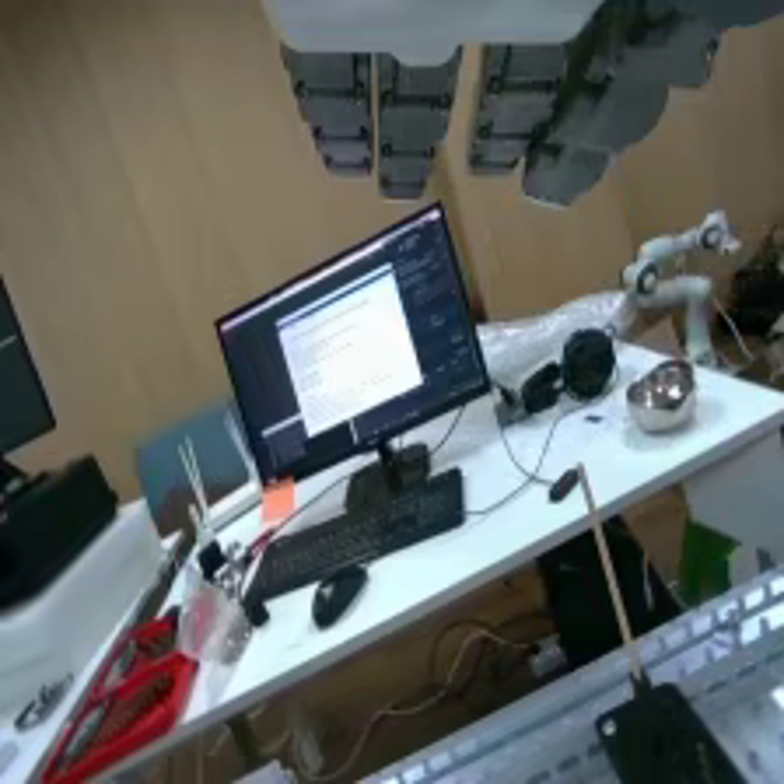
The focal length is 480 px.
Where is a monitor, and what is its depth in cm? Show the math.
Position in the image: (376, 341)
Edge pixels: (243, 411), (464, 296)
Size in the image = sqrt((464 - 243)**2 + (411 - 296)**2) = 249 px
Actual size ~ 52.8 cm
Depth = focal length * actual size / size in the image = 480 * 52.8 / 249 = 101.8 cm
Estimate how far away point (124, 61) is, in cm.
256.2
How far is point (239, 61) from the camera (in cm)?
252.8
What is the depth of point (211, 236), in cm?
268.7
